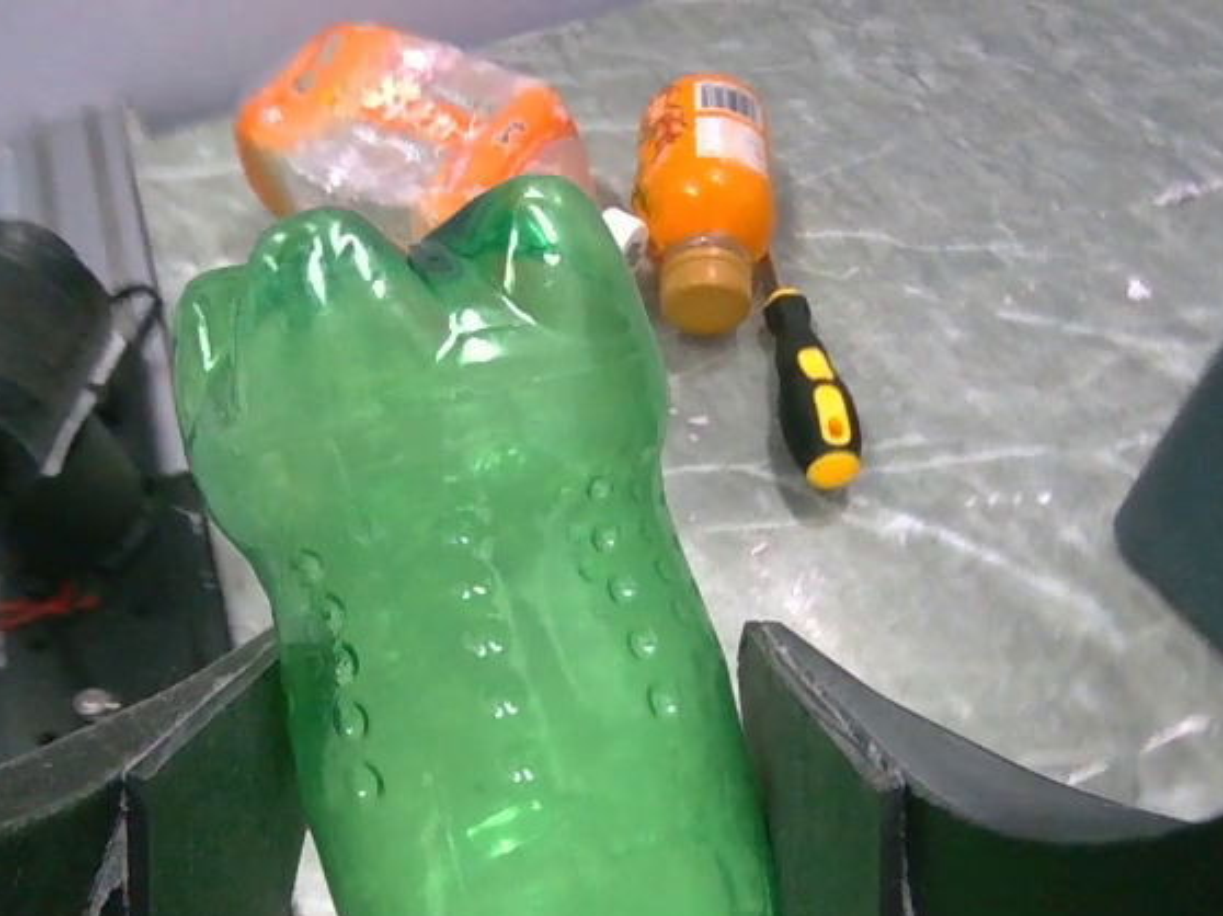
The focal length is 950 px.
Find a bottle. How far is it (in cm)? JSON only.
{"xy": [421, 388], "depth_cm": 11.2}
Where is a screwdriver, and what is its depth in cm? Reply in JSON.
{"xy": [823, 437], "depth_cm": 37.2}
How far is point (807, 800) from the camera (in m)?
0.10
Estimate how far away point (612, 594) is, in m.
0.12
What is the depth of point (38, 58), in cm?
51.3
